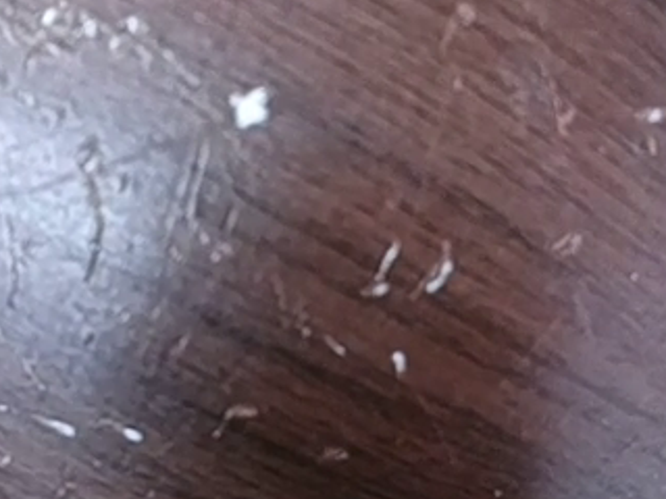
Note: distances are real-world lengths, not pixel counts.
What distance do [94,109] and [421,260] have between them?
32 mm

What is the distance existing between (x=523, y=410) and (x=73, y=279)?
0.047 meters

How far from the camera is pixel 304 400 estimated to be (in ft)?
0.227

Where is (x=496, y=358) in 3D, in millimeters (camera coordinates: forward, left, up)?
(67, -16, -11)

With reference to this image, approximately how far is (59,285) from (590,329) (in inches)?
2.04

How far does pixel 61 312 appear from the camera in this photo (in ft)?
0.216

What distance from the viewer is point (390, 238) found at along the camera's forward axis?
63mm

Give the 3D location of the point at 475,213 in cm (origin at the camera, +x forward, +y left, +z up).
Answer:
(6.2, -1.3, 0.3)

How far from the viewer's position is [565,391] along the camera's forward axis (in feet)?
0.226

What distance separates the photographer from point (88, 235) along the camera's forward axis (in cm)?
6.3

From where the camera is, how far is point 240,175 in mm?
61

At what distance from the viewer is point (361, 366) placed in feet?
0.223

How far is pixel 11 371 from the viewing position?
6.8 cm

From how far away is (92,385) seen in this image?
69mm

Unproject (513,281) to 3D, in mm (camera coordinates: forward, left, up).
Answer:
(65, -17, -3)

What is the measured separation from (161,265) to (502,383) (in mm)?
35
